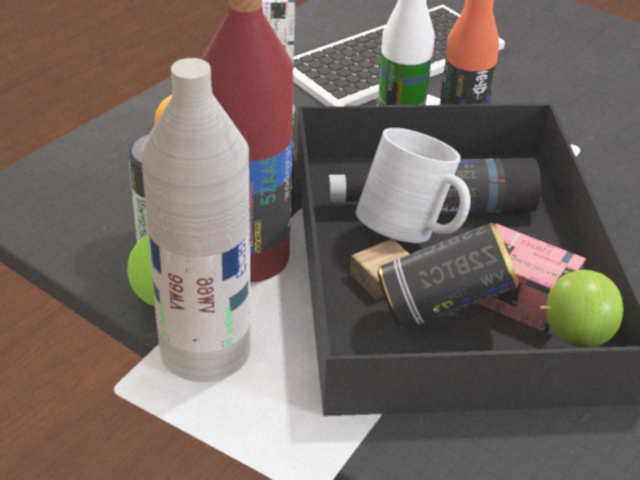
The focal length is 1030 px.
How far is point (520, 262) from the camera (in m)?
1.018
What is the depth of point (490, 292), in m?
0.966
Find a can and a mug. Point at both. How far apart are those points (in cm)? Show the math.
Can: at (447, 276), depth ≈ 95.8 cm
Mug: at (411, 187), depth ≈ 103.8 cm
Gap in the image plane ≈ 9.1 cm
Depth gap = 103.8 − 95.8 = 8.0 cm
Straight-line distance = √(gap in the image plane² + depth gap²) = √(9.1² + 8.0²) = 12.1 cm
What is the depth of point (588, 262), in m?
1.093
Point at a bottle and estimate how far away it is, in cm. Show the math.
Position in the image: (198, 230)
Edge pixels: (147, 220), (248, 219)
Apparent size = √((248 − 147)² + (220 − 219)²) = 101 px
Real size ≈ 8.5 cm
Depth = focal length × real size ÷ apparent size = 1030 × 8.5 ÷ 101 = 86.7 cm
